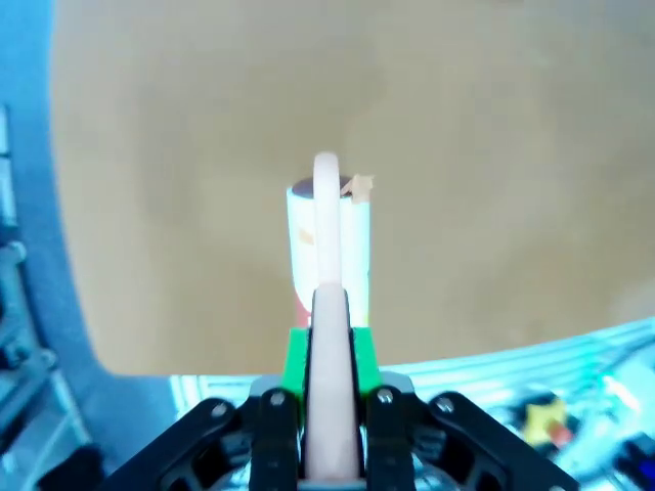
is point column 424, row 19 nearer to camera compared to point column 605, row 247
yes

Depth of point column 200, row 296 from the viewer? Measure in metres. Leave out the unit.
0.394

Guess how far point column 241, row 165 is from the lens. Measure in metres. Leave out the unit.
0.362

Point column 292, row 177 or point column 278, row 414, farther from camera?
point column 292, row 177

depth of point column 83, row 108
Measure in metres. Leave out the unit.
0.328

